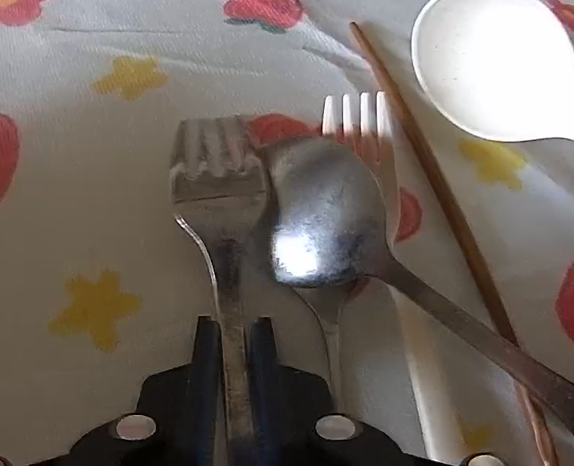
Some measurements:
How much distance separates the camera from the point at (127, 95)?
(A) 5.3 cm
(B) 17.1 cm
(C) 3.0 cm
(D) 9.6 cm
(B) 17.1 cm
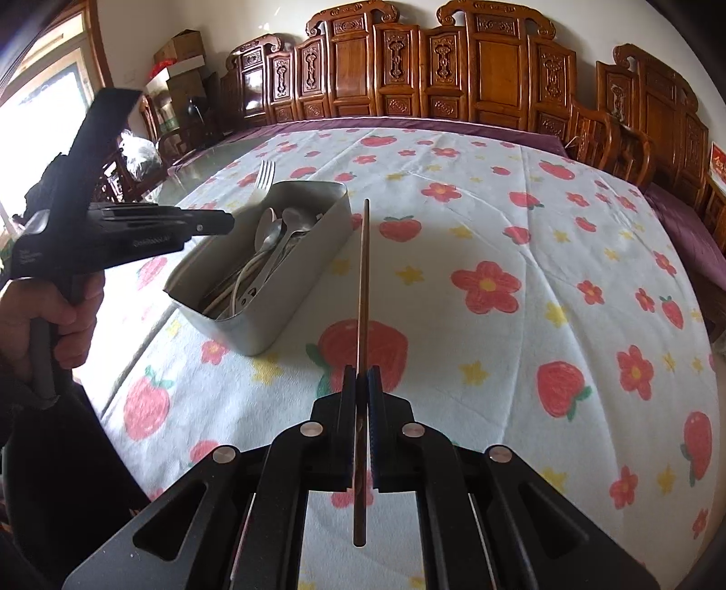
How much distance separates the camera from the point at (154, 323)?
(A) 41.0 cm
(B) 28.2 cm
(B) 28.2 cm
